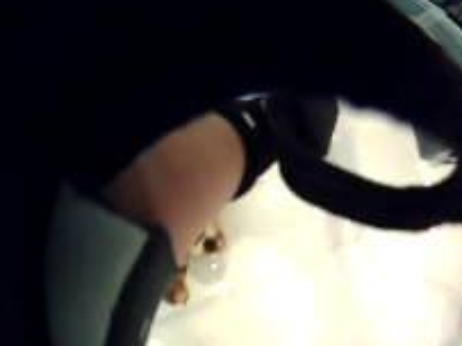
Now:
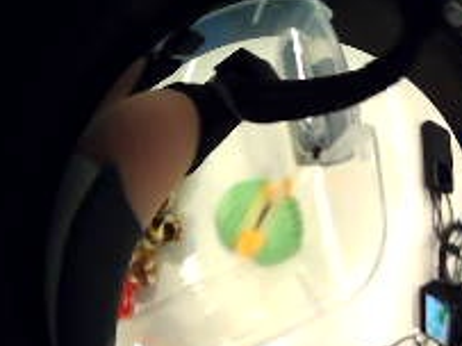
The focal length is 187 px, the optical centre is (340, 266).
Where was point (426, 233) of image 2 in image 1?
out of view
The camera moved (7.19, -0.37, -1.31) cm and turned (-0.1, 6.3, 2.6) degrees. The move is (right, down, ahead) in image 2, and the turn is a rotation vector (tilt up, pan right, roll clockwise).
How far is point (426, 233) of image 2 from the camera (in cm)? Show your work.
In image 1: out of view, so can't triangulate
Depth ≈ 36.8 cm
